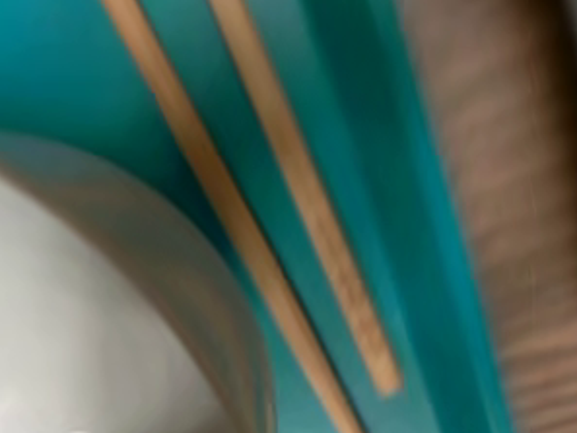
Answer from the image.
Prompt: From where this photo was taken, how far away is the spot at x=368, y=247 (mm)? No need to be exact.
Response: 146 millimeters

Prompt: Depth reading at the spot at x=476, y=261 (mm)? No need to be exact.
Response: 150 millimeters

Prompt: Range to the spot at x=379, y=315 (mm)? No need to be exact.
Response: 150 millimeters

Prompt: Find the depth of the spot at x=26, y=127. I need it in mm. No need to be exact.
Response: 142 millimeters

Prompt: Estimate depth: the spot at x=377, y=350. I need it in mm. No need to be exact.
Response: 150 millimeters

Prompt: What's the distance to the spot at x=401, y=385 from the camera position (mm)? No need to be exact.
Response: 154 millimeters

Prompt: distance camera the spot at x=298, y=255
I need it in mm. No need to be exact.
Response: 147 millimeters

